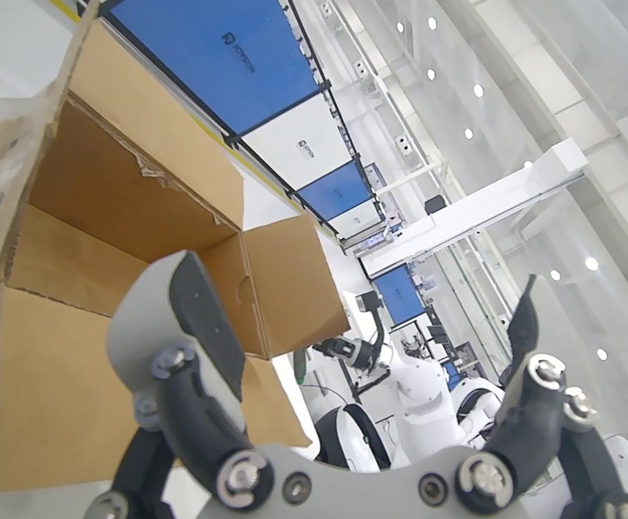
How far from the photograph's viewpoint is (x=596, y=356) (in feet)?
20.015

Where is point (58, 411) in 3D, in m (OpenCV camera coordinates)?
(-0.143, 0.085, 0.194)

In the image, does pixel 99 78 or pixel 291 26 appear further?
pixel 291 26

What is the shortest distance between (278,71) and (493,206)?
5459 mm

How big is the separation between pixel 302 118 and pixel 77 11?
1.927 m

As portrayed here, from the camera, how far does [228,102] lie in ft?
9.669

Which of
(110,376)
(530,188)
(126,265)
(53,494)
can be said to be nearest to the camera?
(110,376)

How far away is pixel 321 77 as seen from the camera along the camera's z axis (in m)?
3.031

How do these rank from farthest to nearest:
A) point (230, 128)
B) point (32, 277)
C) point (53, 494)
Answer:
point (230, 128), point (32, 277), point (53, 494)

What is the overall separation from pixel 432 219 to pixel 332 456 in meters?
6.007

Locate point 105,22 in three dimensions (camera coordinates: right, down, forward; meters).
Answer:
(-1.297, -1.462, 2.100)

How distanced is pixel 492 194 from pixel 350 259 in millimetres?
3337

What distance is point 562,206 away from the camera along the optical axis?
257.83 inches

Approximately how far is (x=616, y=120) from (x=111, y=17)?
24.852ft

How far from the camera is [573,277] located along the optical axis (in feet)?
20.876

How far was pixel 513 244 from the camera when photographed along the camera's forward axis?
7692 millimetres

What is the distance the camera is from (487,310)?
7.592m

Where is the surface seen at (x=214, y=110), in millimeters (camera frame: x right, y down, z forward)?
(-864, -1311, 2961)

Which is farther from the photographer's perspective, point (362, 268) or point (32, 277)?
point (362, 268)

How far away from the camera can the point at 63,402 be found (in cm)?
19.9

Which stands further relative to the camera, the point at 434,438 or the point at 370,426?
the point at 370,426

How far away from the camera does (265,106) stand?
3110 millimetres

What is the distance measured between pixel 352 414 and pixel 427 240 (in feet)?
18.306
